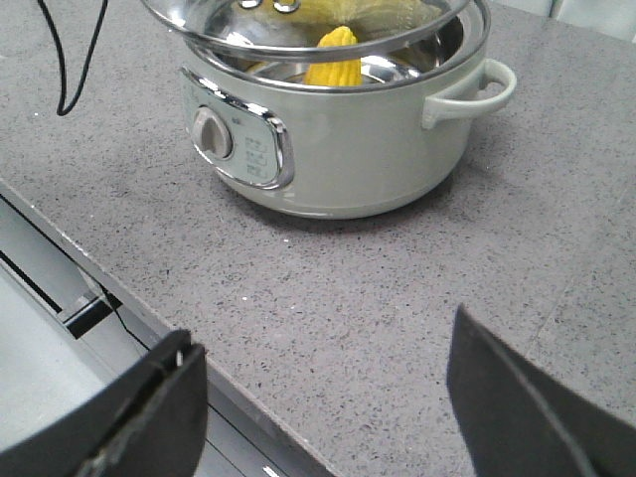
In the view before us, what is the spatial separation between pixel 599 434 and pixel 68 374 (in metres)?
1.330

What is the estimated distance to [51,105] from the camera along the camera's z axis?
53.4 centimetres

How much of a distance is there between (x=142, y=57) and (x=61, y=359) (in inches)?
35.96

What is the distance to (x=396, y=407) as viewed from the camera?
306 millimetres

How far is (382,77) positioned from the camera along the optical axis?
1.541ft

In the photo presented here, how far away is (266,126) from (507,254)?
0.213 m

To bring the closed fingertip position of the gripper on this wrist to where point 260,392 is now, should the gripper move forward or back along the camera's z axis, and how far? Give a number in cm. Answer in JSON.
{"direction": "forward", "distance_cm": 19.7}

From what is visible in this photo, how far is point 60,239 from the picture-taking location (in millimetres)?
422

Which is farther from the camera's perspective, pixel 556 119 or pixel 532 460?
pixel 556 119

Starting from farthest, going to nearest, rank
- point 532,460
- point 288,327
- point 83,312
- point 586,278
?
point 83,312
point 586,278
point 288,327
point 532,460

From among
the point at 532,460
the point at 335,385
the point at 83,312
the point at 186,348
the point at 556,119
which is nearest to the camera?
the point at 532,460

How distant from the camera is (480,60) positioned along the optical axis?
34.5cm

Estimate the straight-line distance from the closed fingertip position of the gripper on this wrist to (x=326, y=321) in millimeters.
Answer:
234

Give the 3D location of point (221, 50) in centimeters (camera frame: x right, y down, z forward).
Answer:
(-6.1, -11.5, 32.1)

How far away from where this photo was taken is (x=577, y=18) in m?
0.646

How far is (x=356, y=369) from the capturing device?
1.059 ft

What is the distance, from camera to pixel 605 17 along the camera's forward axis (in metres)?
0.626

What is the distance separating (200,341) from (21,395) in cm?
107.3

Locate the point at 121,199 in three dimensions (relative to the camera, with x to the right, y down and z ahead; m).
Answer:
(-0.171, -0.024, 0.435)

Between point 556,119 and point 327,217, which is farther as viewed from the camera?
point 556,119

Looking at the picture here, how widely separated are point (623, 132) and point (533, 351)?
0.290 meters

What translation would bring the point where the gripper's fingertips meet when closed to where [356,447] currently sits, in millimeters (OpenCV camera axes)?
(21, 98, 173)

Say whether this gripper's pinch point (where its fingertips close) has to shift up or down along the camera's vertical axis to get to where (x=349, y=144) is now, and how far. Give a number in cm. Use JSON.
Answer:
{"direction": "up", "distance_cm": 8.8}

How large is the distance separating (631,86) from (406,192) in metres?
0.353

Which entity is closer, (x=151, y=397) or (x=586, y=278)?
(x=151, y=397)

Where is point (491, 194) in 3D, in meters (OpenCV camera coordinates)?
(0.156, -0.029, 0.434)

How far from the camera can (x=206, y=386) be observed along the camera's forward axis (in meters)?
0.117
